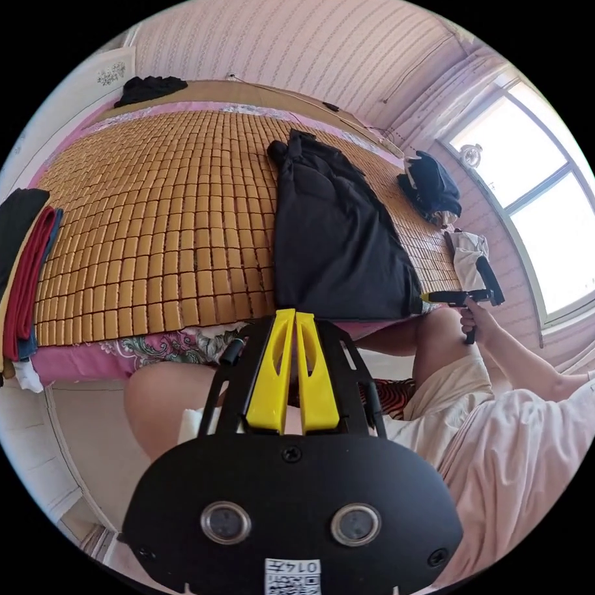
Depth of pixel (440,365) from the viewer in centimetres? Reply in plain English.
The distance between the camera and pixel (440,365) comes out to 38 centimeters.
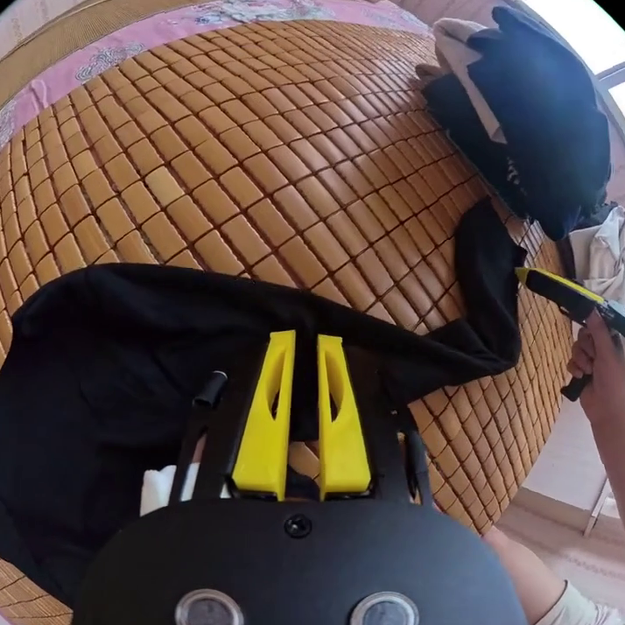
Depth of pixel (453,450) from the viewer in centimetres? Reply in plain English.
The distance between the camera and pixel (453,450) comes out to 22 centimeters.
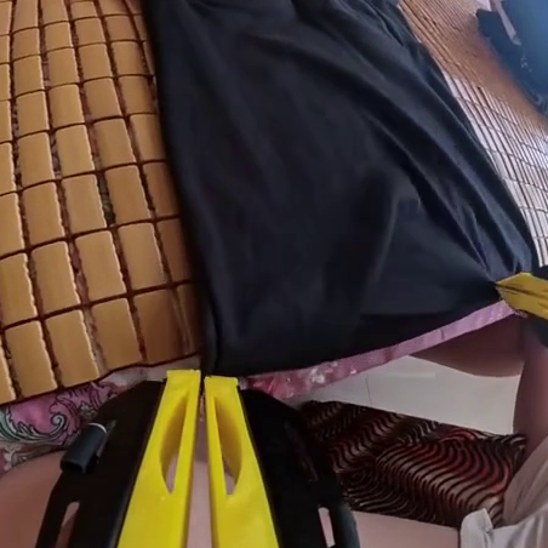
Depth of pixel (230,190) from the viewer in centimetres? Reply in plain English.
The distance between the camera and pixel (230,190) comes out to 23 centimeters.
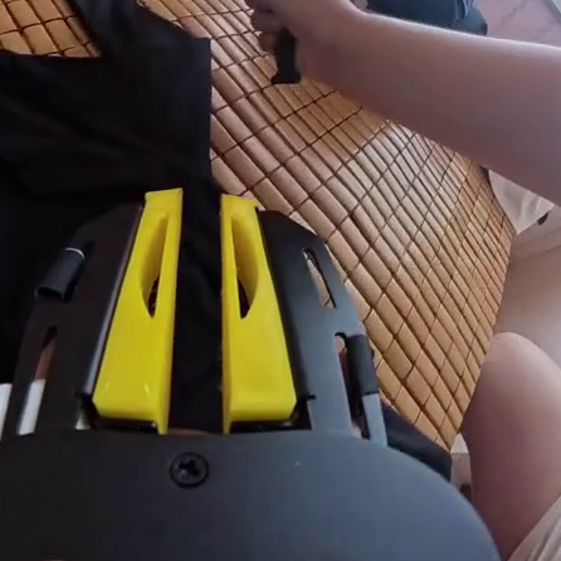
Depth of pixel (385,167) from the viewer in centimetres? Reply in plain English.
The distance between the camera and pixel (385,167) comes out to 47 centimeters.
